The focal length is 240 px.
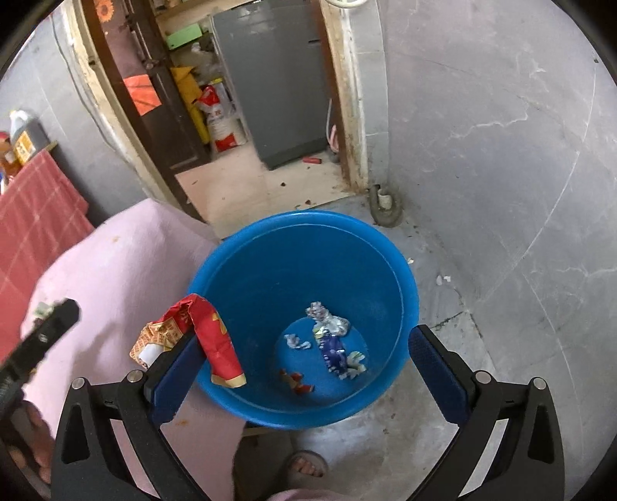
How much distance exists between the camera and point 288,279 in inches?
16.00

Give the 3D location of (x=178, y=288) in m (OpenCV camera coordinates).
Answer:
(-0.172, 0.043, 0.286)

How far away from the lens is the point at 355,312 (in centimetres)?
43.3

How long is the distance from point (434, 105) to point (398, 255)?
1.475ft

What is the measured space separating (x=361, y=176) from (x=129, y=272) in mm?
837

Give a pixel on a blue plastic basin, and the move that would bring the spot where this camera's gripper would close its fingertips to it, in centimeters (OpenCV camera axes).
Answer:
[270,262], offset (-5.6, -2.8, 23.5)

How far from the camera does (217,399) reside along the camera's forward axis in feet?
0.61

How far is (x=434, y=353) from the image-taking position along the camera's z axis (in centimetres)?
7.9

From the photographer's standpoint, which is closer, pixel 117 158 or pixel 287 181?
pixel 117 158

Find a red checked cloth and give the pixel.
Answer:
[35, 216]

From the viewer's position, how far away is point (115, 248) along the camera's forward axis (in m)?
0.23

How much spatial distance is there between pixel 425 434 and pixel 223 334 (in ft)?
1.99

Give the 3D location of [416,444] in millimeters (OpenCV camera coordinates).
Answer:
(271, 462, 398)

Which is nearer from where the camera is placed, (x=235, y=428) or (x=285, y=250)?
(x=235, y=428)

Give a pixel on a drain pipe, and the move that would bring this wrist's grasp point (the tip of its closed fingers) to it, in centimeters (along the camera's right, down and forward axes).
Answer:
[386, 208], offset (29.1, -21.4, 69.1)

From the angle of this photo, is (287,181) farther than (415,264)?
Yes

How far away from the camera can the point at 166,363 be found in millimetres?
71

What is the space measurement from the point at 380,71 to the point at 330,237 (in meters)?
0.60

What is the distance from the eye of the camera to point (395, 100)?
1.867 feet

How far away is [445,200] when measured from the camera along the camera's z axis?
0.55 m
